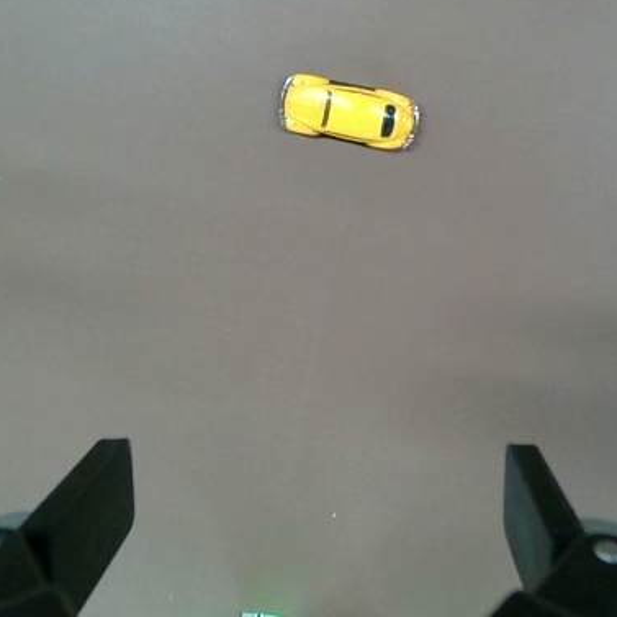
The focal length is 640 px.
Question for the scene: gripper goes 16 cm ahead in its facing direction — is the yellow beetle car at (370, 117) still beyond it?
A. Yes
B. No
A.
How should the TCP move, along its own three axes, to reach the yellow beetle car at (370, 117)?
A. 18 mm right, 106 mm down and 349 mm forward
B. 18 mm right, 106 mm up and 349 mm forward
B.
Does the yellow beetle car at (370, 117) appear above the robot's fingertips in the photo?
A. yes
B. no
A.
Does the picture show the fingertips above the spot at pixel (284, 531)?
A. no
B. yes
B.
